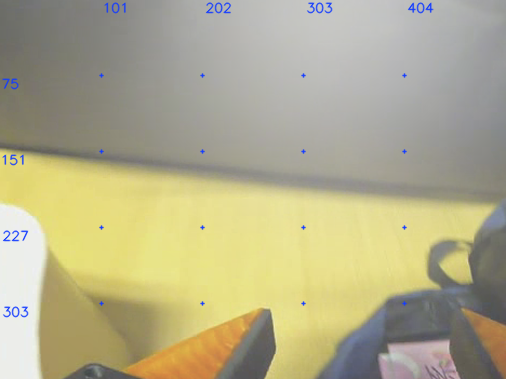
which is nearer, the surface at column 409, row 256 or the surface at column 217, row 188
the surface at column 409, row 256

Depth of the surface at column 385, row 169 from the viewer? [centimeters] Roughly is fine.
around 35 centimetres

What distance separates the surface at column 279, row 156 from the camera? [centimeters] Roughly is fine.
around 35 centimetres

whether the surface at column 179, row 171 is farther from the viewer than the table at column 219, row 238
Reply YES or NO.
YES

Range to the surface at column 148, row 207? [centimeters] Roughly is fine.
around 42 centimetres

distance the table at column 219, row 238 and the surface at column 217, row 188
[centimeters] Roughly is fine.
around 8 centimetres

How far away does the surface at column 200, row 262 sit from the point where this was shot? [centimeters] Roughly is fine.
around 37 centimetres

